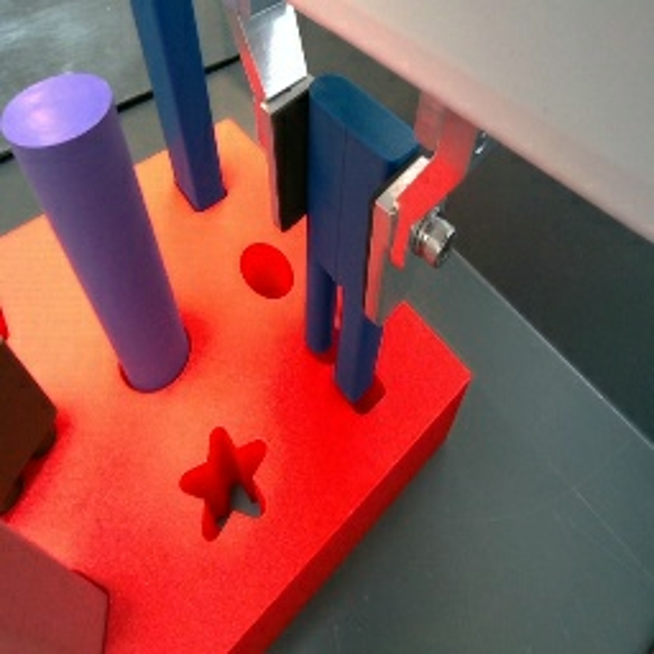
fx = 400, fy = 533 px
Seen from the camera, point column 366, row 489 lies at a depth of 17 cm.
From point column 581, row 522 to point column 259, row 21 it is 24 cm.
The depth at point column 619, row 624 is 19 cm.
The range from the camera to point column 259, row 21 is 13 cm.
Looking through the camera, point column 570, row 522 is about 21 cm away.
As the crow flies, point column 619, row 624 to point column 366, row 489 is 14 cm.
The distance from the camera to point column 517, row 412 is 24 cm.
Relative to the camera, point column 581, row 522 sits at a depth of 21 cm.
